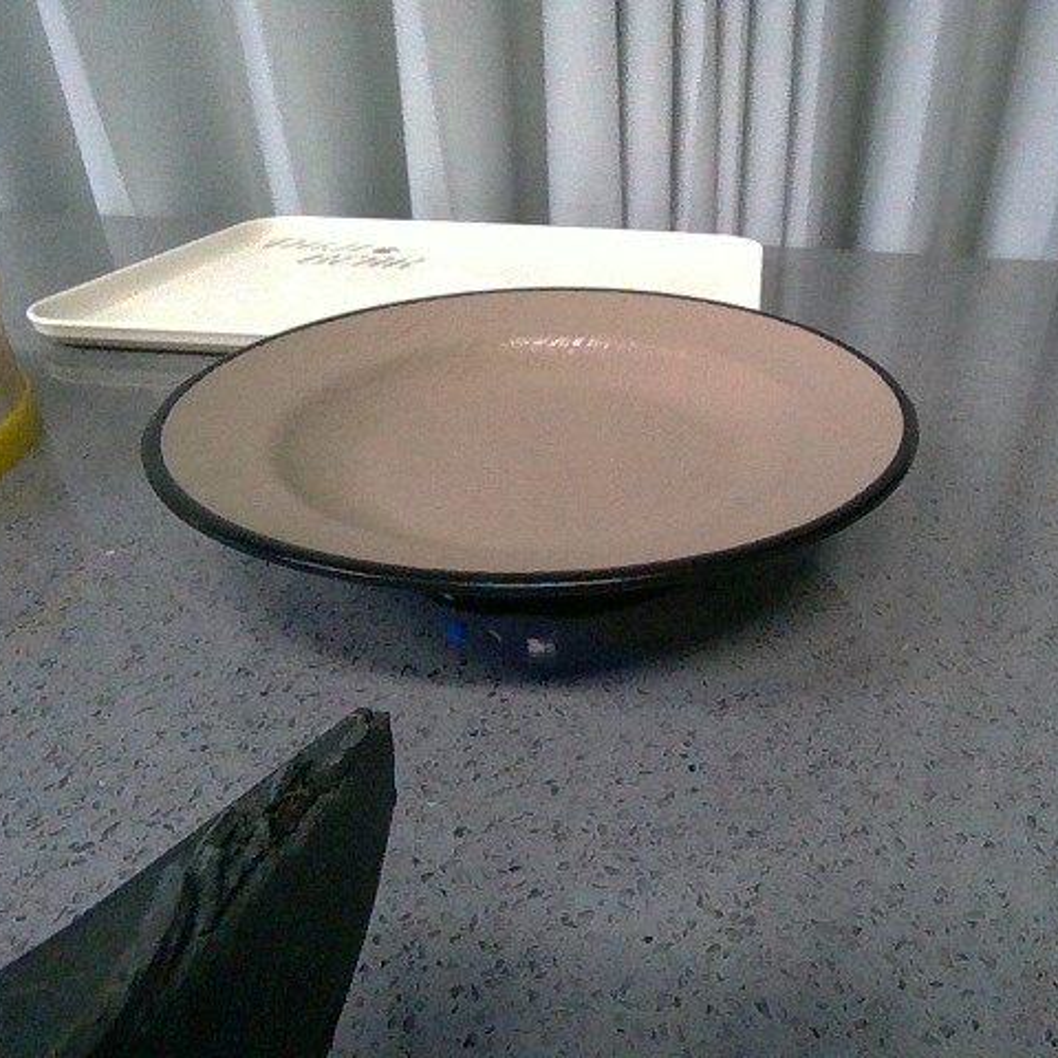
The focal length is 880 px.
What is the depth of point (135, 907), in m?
0.067
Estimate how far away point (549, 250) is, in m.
0.640
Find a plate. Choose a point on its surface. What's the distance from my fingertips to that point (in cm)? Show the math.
Where the fingertips would meet: pixel (728, 736), depth: about 10.0 cm
Plate: pixel (494, 441), depth: about 31.0 cm
Forward = object depth - fingertip depth = 31.0 - 10.0 = 21.0 cm
Right of the fingertips: about -6.6 cm
Down from the fingertips: about -5.7 cm
Straight-line distance = sqrt(forward^2 + right^2 + down^2) = sqrt(21.0^2 + (-6.6)^2 + (-5.7)^2) = 22.7 cm
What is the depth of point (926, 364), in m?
0.450
